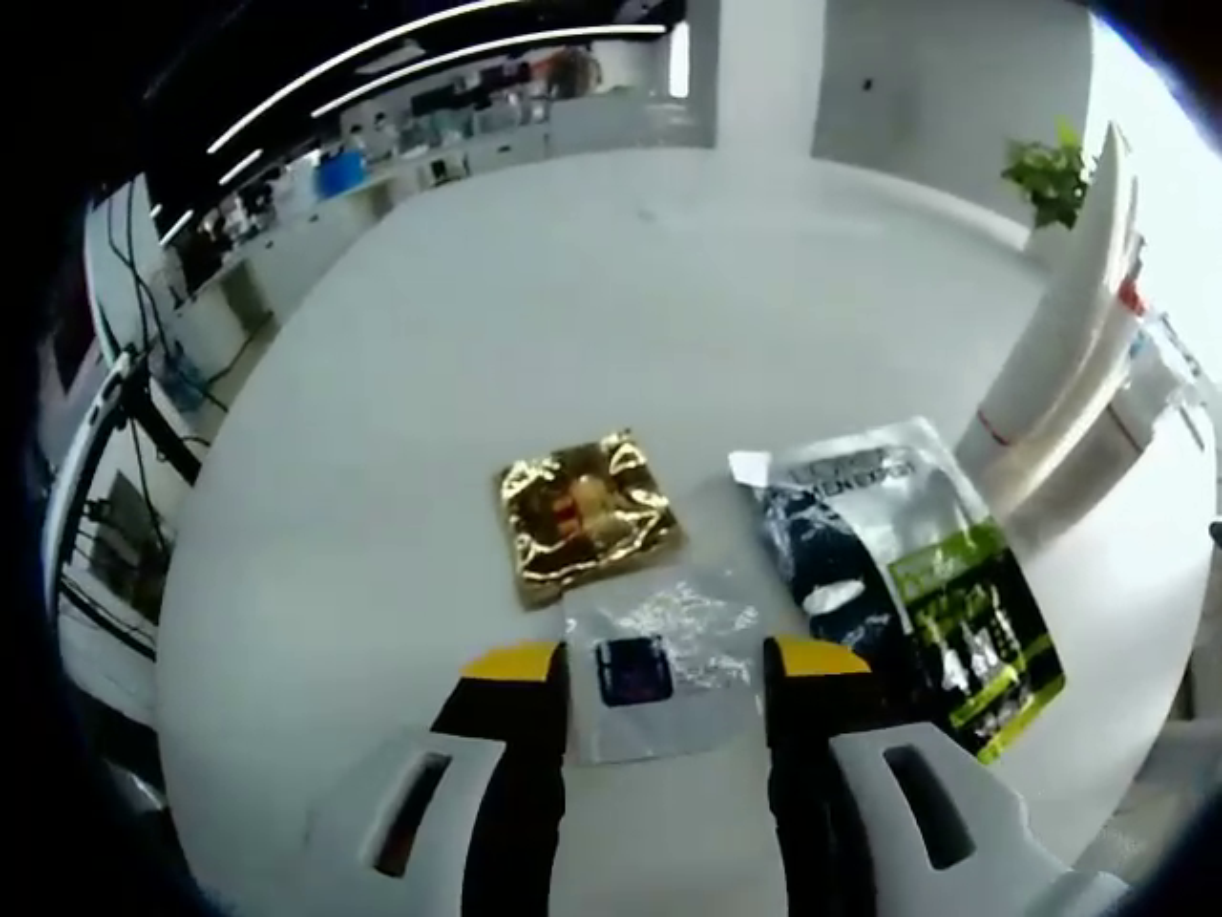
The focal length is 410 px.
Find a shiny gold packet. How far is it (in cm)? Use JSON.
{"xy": [587, 511], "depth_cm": 15.5}
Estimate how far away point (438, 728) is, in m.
0.060
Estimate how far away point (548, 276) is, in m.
0.281
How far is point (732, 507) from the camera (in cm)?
15.5
